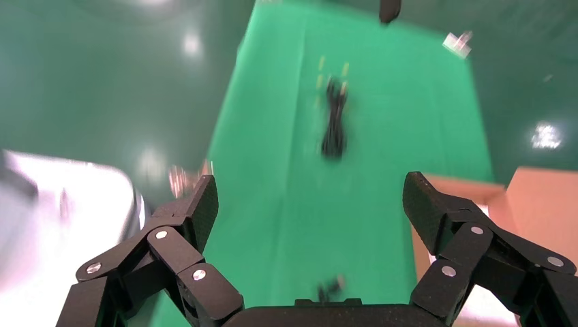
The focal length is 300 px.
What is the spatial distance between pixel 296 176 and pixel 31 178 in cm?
41.9

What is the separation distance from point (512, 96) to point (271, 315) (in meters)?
0.963

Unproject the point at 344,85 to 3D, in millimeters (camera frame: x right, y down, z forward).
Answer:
(121, -183, 668)

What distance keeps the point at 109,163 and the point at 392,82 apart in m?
0.617

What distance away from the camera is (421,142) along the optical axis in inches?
25.18

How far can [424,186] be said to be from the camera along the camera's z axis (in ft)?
0.427

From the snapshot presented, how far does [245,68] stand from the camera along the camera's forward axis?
63.3cm

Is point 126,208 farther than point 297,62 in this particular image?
No

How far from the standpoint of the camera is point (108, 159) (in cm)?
49.0

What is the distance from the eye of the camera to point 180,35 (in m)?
0.640

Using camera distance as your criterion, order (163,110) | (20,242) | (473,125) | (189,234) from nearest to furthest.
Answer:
(189,234) → (20,242) → (163,110) → (473,125)

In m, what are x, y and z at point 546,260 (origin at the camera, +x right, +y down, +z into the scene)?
(0.076, 0.028, 0.088)

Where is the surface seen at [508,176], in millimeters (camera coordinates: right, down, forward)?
(480, 22, 649)

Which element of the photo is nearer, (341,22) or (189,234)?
(189,234)

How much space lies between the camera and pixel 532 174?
0.571 meters

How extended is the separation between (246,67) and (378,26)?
1.322 feet

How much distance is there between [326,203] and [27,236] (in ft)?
1.479

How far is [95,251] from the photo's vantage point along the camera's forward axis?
42.5 cm

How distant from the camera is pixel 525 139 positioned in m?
0.717

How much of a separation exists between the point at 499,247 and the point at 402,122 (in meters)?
0.595

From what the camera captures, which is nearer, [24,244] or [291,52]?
[24,244]

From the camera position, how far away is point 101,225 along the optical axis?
442 millimetres

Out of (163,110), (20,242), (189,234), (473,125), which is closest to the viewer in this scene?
(189,234)
